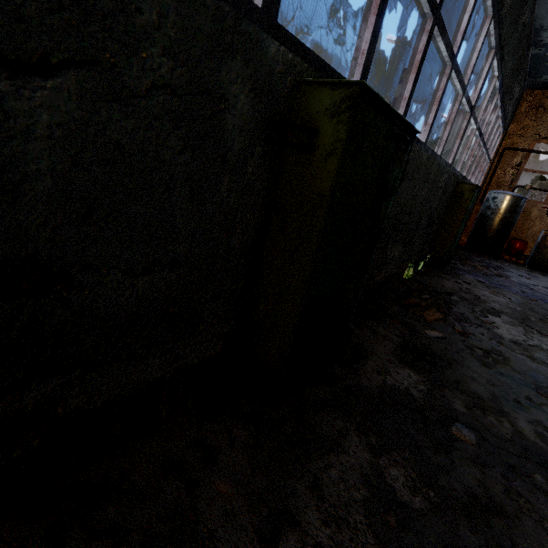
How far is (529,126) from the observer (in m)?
12.1

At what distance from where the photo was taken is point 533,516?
6.88ft

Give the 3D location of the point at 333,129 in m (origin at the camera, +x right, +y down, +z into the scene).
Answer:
(0.38, -0.90, 1.79)

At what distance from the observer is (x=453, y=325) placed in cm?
492

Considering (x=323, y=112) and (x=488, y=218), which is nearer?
(x=323, y=112)

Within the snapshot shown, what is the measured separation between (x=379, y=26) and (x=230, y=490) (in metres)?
3.70

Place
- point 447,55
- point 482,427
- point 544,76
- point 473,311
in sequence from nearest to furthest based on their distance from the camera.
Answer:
point 482,427 < point 447,55 < point 473,311 < point 544,76

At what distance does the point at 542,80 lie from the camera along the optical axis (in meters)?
10.9

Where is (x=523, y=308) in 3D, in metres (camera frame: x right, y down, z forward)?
(5.85, 0.78, 6.71)

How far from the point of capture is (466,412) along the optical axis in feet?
9.76

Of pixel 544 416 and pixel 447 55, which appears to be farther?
pixel 447 55

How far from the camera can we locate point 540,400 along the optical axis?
11.3 feet

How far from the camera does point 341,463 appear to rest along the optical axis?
218 centimetres

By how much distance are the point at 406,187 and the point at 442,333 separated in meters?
2.38

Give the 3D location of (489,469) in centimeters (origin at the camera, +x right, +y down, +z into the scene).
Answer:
(178, 160, 240)

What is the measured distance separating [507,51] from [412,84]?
5579mm

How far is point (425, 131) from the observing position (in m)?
4.49

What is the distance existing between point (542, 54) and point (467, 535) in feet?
44.7

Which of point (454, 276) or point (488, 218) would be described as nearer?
point (454, 276)

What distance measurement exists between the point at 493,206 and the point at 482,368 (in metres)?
11.4

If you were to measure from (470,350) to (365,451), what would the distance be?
9.47 ft

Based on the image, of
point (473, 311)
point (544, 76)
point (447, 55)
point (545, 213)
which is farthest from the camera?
point (545, 213)

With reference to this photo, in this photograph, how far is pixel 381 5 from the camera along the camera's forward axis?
2346mm
